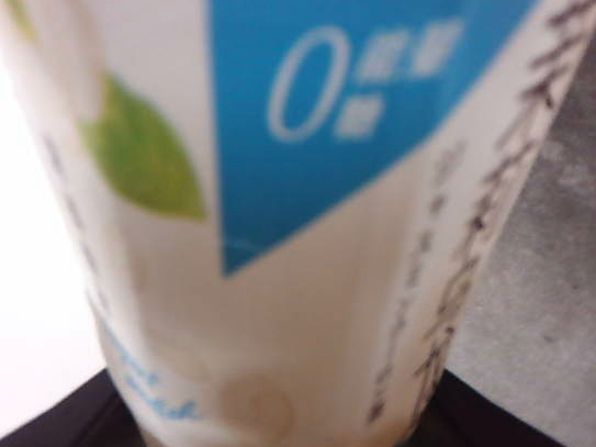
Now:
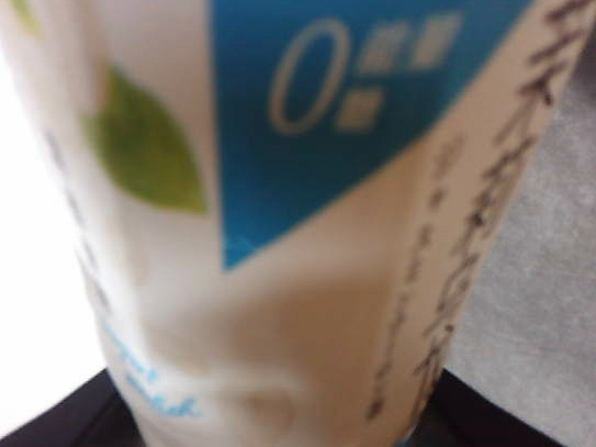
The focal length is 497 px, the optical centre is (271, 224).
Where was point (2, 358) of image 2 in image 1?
out of view
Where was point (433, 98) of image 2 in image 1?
moved
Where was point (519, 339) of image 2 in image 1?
hidden
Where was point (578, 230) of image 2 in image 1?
hidden
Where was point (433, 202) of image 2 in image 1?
moved
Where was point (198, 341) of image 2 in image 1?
moved
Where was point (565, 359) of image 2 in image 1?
hidden
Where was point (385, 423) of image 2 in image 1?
moved
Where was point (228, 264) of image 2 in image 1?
moved
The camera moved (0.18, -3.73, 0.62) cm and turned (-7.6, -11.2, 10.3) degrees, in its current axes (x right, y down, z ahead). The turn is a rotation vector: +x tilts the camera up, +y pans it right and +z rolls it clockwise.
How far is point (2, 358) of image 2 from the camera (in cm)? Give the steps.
Same point in image 1: out of view, so can't triangulate
Depth by eye ≈ 60.7 cm
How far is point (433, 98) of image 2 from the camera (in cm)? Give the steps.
Same point in image 1: it moved, so can't triangulate
Depth by eye ≈ 4.8 cm
